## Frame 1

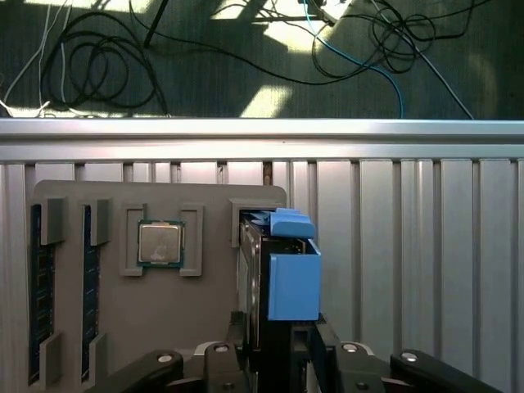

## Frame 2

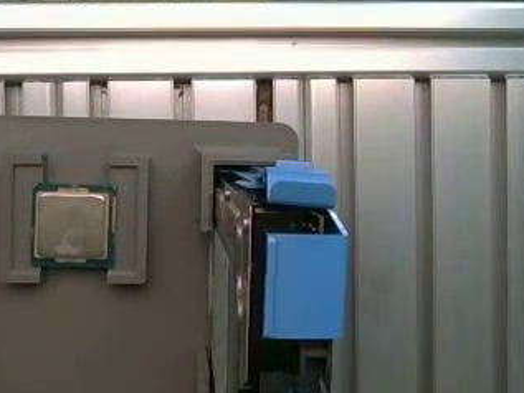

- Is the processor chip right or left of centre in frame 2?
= left
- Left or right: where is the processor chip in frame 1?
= left
